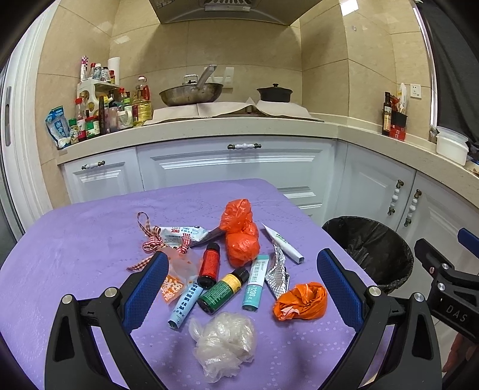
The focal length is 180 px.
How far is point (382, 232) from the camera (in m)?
0.420
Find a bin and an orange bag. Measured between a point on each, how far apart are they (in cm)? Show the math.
Bin: at (380, 251), depth ≈ 41.4 cm
Orange bag: at (238, 225), depth ≈ 24.9 cm
Offset in the image plane ≈ 42.5 cm
Depth offset = 41.4 − 24.9 = 16.5 cm
Distance = √(offset in the image plane² + depth offset²) = √(42.5² + 16.5²) = 45.6 cm
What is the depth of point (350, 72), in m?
0.612
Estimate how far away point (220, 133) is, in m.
0.590
